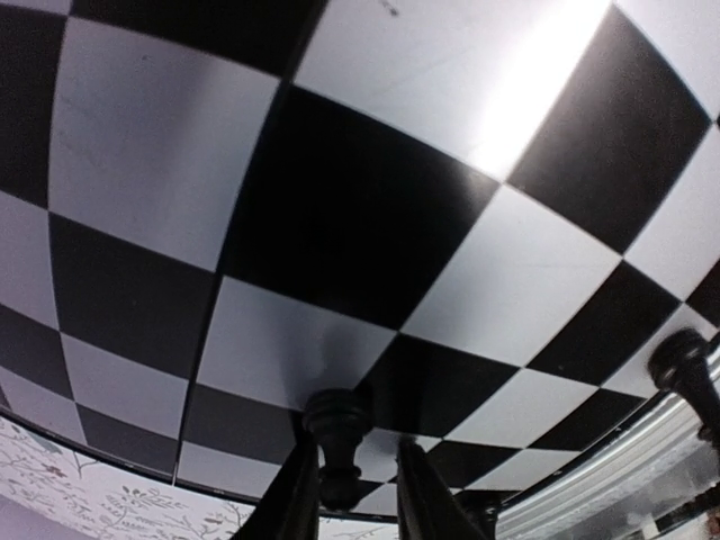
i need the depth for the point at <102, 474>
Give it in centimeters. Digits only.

15.1

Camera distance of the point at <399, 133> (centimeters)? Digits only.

4.7

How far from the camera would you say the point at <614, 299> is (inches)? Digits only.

2.6

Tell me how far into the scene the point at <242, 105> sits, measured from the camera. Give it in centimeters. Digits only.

4.3

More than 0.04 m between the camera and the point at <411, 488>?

Yes

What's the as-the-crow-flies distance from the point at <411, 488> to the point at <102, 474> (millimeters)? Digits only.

179

